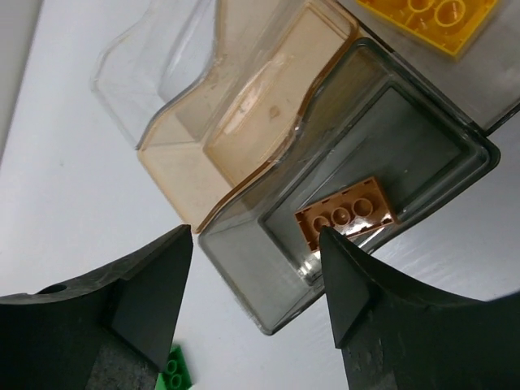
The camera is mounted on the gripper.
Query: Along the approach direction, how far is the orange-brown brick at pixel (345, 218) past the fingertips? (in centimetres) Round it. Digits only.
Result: 4
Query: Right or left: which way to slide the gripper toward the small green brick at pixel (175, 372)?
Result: left
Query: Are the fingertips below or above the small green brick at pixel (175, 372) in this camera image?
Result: above
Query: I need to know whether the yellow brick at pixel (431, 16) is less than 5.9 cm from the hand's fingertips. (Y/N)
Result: N
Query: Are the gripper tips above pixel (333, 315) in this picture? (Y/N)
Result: Y
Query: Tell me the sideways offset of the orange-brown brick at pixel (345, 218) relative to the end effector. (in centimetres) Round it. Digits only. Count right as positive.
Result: 6
